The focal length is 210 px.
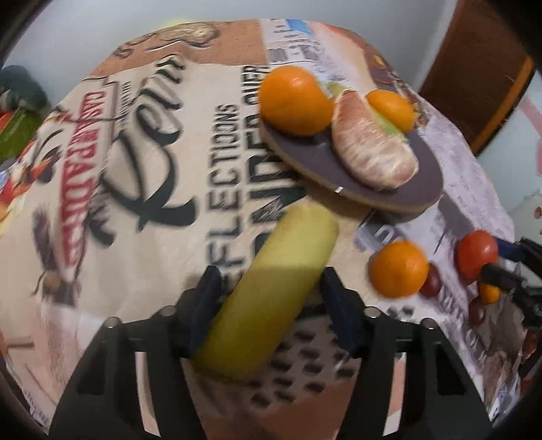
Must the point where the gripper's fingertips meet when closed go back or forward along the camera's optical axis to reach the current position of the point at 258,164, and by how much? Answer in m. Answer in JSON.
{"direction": "forward", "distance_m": 0.026}

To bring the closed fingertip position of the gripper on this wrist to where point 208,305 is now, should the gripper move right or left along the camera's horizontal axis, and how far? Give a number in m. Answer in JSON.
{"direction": "left", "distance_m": 0.030}

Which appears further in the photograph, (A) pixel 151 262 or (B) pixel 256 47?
(B) pixel 256 47

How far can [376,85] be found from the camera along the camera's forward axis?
0.261m

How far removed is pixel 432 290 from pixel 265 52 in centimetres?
40.2

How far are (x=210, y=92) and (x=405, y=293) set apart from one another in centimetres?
27.0

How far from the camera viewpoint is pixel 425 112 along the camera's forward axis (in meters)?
0.252

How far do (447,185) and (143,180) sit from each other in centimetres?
31.1

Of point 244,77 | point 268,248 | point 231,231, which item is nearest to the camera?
point 268,248

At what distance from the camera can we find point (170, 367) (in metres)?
0.046

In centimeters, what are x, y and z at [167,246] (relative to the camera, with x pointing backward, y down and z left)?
(-12.2, 1.9, 6.8)

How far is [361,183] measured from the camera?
0.147 meters

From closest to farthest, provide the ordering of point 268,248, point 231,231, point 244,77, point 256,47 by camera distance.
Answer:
point 268,248 < point 231,231 < point 244,77 < point 256,47

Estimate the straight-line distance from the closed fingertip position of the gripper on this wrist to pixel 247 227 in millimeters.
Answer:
33

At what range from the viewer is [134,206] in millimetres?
129

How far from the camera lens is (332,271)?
10.8 centimetres

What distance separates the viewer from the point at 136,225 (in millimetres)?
123

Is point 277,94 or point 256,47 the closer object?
point 277,94

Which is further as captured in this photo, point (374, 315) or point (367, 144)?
point (367, 144)

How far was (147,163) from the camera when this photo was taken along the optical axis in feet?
0.485

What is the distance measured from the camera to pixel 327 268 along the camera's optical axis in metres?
0.112

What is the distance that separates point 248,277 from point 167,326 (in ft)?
0.160

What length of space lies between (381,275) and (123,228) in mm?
175

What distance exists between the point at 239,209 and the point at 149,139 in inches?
4.43

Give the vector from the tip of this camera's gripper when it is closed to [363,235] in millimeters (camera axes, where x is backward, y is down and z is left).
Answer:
(-10, -22, -67)

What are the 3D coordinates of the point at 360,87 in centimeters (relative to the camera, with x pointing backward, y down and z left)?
(-24.9, -19.8, -13.5)

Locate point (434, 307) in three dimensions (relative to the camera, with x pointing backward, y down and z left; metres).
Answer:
(-0.111, 0.068, -0.124)
